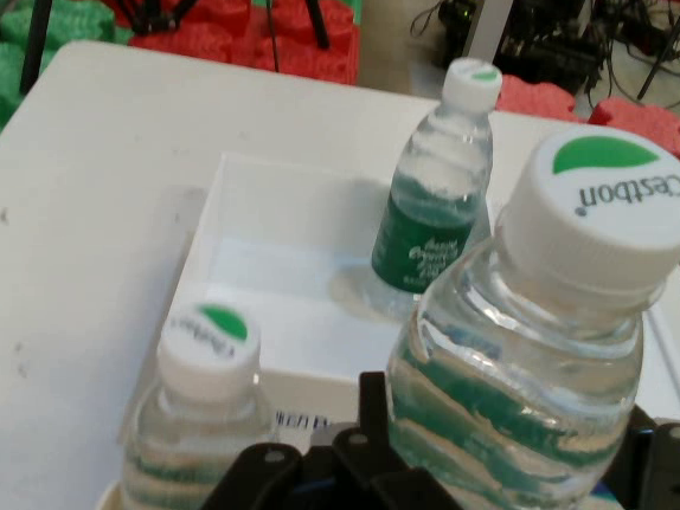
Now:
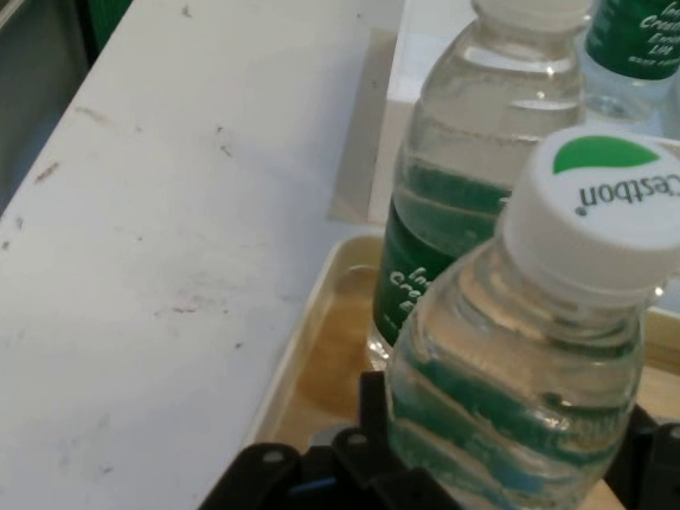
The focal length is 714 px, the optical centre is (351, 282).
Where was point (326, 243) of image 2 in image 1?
[111, 472]
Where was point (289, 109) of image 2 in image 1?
[94, 321]
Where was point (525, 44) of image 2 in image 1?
[197, 408]
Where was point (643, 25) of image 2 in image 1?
[410, 255]
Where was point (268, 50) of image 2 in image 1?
[81, 256]
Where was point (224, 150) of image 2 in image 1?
[20, 371]
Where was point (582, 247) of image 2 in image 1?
moved
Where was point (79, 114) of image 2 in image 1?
out of view
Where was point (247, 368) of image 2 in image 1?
out of view
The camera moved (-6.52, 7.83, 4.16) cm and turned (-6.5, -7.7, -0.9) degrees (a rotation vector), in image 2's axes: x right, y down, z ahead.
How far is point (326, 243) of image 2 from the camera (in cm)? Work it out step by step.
Same point in image 1: (111, 472)
Lens distortion: small
With the camera's turn undone = (111, 472) rotated by (6.5, 7.7, 0.9) degrees = (216, 380)
Disparity in y = 380 − 243 = 137 px
Pixels from centre = 380 − 282 = 98 px
Depth = (focal length × move down − pixels from centre × move ahead) / disparity = (714 × 7.83 − 98 × 4.16) / 137 = (5590.62 − 407.68) / 137 = 5182.94 / 137 = 37.8 cm
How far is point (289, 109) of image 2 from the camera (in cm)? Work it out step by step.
Same point in image 1: (94, 321)
Lens distortion: small
With the camera's turn undone = (94, 321) rotated by (6.5, 7.7, 0.9) degrees = (198, 237)
Disparity in y = 237 − 109 = 128 px
Pixels from centre = 237 − 282 = -45 px
Depth = (focal length × move down − pixels from centre × move ahead) / disparity = (714 × 7.83 − (-45) × 4.16) / 128 = (5590.62 − (-187.2)) / 128 = 5777.82 / 128 = 45.1 cm
